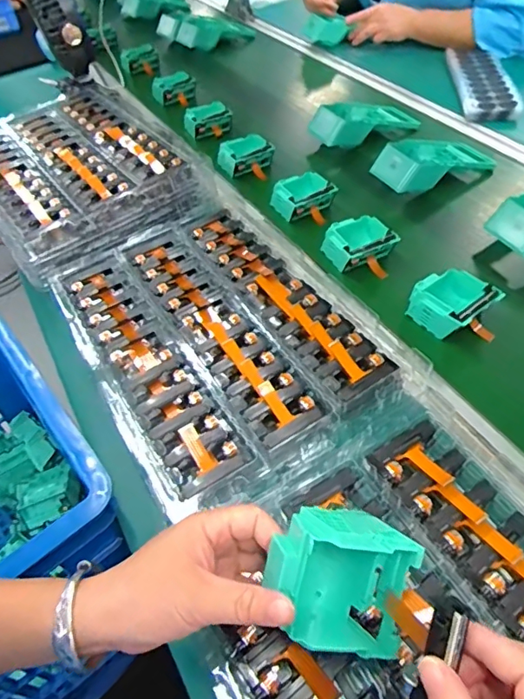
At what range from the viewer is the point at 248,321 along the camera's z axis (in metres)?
0.53

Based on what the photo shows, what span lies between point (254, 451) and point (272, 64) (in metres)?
1.25

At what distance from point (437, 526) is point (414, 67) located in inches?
43.90

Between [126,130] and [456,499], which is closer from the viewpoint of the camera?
[456,499]

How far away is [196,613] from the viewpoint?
273mm

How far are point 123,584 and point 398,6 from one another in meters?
1.25

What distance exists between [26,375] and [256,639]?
323 mm

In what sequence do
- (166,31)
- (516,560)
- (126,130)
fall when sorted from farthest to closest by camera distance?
(166,31) > (126,130) > (516,560)

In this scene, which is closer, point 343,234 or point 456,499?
point 456,499

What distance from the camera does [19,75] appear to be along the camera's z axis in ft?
3.88

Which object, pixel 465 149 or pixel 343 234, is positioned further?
pixel 465 149

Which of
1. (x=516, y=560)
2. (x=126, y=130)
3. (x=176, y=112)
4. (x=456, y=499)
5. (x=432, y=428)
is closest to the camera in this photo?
(x=516, y=560)

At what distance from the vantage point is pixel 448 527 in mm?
372

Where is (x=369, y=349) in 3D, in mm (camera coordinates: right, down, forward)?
(106, 0, 487)

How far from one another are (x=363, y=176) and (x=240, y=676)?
0.70 m

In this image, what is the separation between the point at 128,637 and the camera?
0.892 feet

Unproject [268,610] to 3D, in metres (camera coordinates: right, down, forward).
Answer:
(0.004, 0.145, 0.272)

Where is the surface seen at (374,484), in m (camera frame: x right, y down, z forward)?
(0.092, 0.110, 0.401)

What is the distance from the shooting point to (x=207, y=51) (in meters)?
1.21

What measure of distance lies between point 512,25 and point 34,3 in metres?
0.93

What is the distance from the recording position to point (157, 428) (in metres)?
0.46

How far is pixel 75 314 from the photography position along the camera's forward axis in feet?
1.84

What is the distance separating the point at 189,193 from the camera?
677 mm
